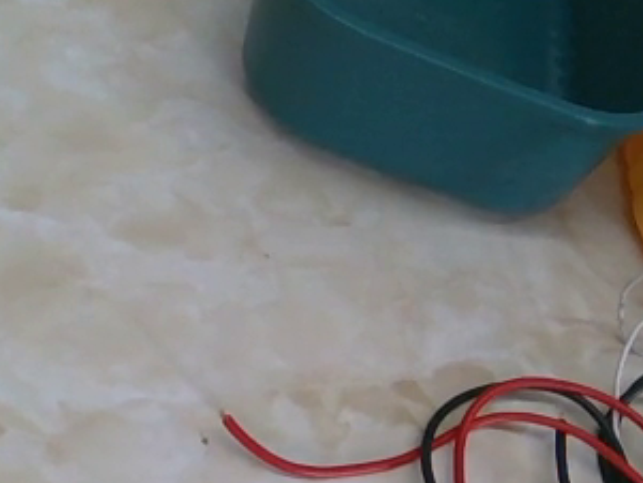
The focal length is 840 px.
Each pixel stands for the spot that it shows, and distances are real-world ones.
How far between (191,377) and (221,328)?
0.02m

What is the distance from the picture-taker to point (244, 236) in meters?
0.29

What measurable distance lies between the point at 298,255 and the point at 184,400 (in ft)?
0.24

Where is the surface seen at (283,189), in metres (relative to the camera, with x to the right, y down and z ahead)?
(-0.014, -0.019, 0.310)

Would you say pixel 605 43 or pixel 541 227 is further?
pixel 605 43

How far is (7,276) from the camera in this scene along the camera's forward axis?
0.819ft

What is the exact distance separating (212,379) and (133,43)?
148 millimetres

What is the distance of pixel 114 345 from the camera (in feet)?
0.81

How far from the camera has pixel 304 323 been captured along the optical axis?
276mm

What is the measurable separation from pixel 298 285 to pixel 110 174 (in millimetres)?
75

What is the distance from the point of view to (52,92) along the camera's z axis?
302mm

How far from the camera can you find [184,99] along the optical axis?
32.2 centimetres

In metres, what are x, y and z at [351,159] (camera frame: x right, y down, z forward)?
(0.011, -0.030, 0.321)

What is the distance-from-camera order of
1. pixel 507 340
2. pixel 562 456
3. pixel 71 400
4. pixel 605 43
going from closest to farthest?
pixel 71 400 → pixel 562 456 → pixel 507 340 → pixel 605 43

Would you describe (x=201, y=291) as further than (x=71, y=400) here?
Yes

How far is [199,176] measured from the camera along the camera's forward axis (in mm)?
301

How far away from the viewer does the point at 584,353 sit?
1.014 feet

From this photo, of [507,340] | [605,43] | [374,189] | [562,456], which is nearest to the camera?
[562,456]

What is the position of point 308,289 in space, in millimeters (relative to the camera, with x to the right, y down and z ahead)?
(-5, 17, 285)

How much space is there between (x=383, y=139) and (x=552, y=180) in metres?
0.06

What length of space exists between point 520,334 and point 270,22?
0.14m

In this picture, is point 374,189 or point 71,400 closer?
point 71,400

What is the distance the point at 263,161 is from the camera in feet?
1.03
